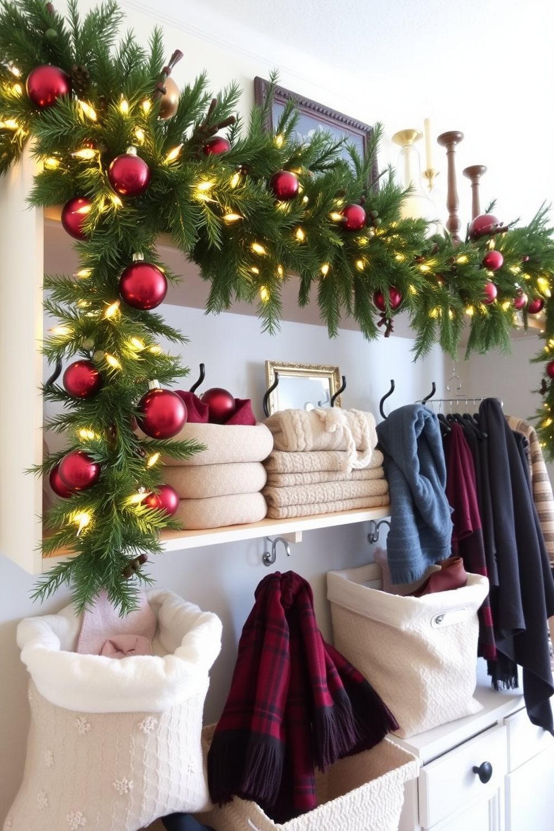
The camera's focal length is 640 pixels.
The canvas storage bin seen at (410, 644) — how wide is it in reality? Measure in meters.
Answer: 0.37
Would the plaid flannel scarf seen at (290, 706) go between two walls 0.7 metres apart?
Answer: yes
How long is the cream knit blanket seen at (325, 492) in reality? Measure in meters.
Answer: 0.28
How far from the camera would you say the canvas storage bin seen at (410, 644) is? Measure in meters.
Answer: 1.54
need width of the pink folded garment
Measure in meters.
Answer: 0.16
